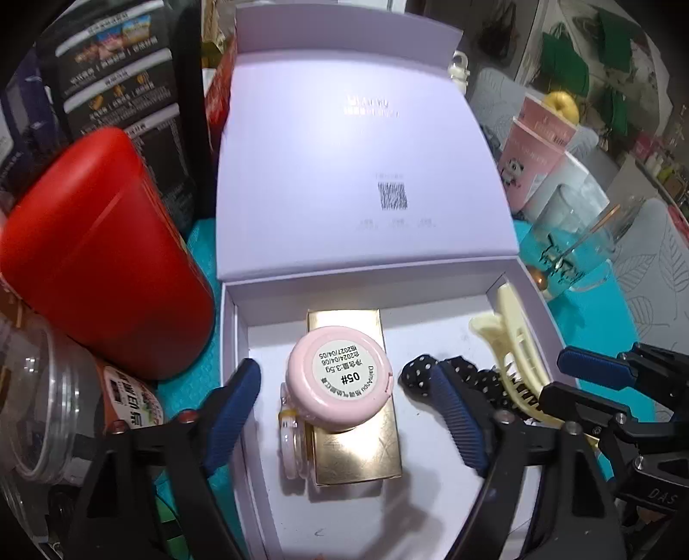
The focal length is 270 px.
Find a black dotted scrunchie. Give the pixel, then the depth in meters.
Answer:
(422,373), 0.158 meters

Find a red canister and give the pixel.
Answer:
[99,246]

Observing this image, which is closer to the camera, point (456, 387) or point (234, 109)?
point (456, 387)

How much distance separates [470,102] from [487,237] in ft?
2.358

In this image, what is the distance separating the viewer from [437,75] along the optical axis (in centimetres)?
19.4

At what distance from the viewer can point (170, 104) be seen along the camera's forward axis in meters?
0.126

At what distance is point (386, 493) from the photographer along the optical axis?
0.131 metres

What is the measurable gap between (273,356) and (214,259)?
0.348ft

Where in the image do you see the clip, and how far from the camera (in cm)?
(513, 340), 11.4 cm

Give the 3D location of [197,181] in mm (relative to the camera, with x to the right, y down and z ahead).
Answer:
(-130, -98, 194)

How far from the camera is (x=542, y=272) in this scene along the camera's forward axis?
0.668ft

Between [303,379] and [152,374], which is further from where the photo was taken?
[152,374]

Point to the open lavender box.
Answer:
(235, 345)

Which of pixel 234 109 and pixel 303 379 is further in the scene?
pixel 234 109

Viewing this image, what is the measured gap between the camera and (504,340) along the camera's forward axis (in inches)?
4.75

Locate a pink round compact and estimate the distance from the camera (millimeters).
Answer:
(340, 381), 111 millimeters

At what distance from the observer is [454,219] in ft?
0.557

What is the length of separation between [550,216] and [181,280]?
0.965 ft

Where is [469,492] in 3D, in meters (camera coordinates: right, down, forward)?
(0.089, 0.142, 0.130)

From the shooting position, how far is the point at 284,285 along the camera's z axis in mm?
152

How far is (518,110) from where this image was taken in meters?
0.454

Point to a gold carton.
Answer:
[358,444]

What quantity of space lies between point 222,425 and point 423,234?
152 millimetres
